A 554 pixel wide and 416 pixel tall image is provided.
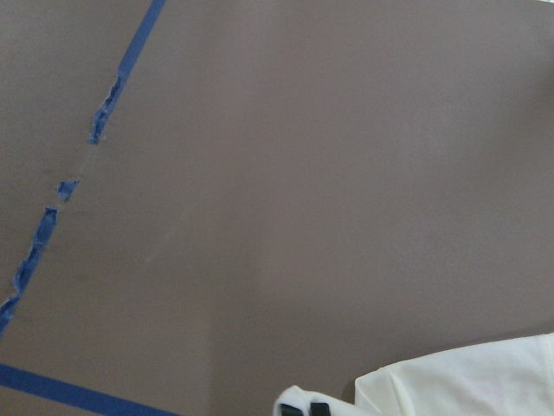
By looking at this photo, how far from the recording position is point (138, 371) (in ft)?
0.736

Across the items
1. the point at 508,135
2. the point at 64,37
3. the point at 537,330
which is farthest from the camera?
the point at 508,135

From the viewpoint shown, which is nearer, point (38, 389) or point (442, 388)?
point (38, 389)

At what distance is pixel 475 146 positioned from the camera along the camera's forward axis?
305mm

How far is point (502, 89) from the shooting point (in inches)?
12.90

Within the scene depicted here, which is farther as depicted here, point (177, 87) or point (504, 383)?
point (177, 87)

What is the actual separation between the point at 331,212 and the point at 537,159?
17.2 cm

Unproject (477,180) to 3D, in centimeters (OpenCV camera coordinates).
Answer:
(14.7, -2.2, 29.5)

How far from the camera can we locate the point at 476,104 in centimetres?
31.9

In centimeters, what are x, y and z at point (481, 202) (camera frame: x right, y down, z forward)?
(14.7, -0.6, 29.0)

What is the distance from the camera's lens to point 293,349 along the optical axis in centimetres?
23.9

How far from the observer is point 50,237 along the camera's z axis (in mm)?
243

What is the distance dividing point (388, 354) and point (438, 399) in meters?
0.038

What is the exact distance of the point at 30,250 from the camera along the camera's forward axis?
0.239 m

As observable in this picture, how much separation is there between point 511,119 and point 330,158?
15.6 cm

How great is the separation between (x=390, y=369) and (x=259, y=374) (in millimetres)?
79

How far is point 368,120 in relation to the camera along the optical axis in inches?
11.84

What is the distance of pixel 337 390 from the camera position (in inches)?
9.22

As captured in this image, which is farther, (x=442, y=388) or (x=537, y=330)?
(x=537, y=330)

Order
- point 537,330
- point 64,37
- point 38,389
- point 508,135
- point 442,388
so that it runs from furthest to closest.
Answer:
point 508,135 > point 64,37 > point 537,330 > point 442,388 > point 38,389

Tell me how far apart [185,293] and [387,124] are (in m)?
0.188

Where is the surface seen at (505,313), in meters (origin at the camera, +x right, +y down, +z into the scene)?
(0.149, 0.067, 0.264)

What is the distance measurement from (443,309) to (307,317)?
89 mm
